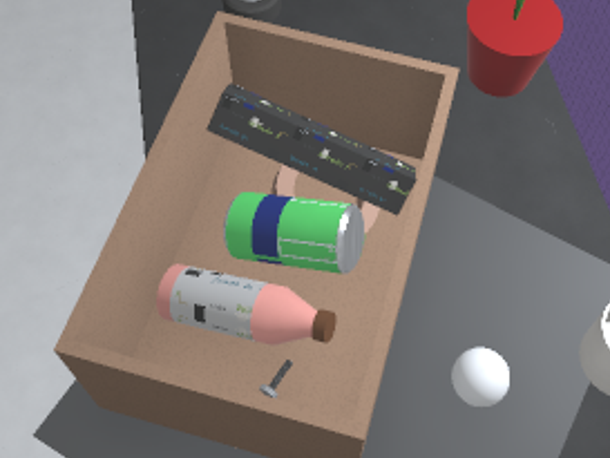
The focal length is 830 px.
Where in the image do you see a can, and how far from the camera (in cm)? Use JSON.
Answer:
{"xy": [293, 231], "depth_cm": 76.5}

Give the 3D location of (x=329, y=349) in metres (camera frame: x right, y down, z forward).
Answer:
(0.026, 0.123, 0.866)

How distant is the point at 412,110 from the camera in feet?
2.92

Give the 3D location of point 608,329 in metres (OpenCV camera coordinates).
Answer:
(0.322, 0.106, 0.870)

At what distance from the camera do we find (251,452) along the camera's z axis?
2.706ft

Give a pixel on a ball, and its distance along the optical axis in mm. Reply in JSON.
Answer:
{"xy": [481, 376], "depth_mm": 797}

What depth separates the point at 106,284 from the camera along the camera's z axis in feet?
2.41

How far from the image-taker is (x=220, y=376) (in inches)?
33.68

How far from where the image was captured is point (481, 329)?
2.875 feet

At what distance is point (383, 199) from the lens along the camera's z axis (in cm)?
83.0

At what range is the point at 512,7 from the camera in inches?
37.24

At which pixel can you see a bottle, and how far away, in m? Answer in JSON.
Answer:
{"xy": [240, 307], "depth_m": 0.807}

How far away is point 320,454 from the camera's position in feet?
2.45
